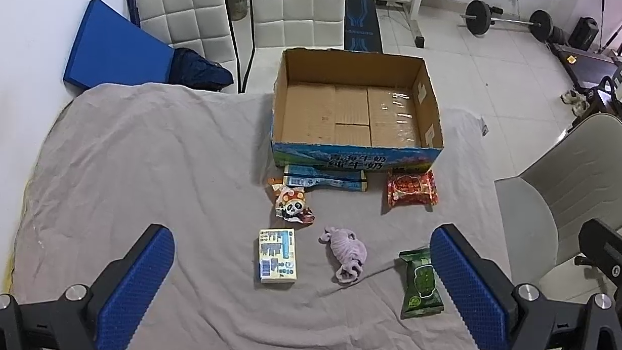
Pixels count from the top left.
The red packet near column 410, row 188 would fall on which page of a book spread, left or right, if the image is printed mirrored?
A. right
B. left
B
To put a marker next to the flat blue pack on the side nearest the green packet near column 420, row 281, should it go on the left or right of the flat blue pack in the photo?
A. left
B. right
B
Swinging the camera left or right: which one points it more away from the red packet near column 410, row 188?
A. left
B. right
A
Moving the green packet near column 420, row 281 which way, right or left, would make it less off-centre in the picture?
A. left
B. right
A
If you cropped rows off the bottom of the photo one at a time, which of the flat blue pack or the purple soft toy would disappear first?
A. the purple soft toy
B. the flat blue pack
A
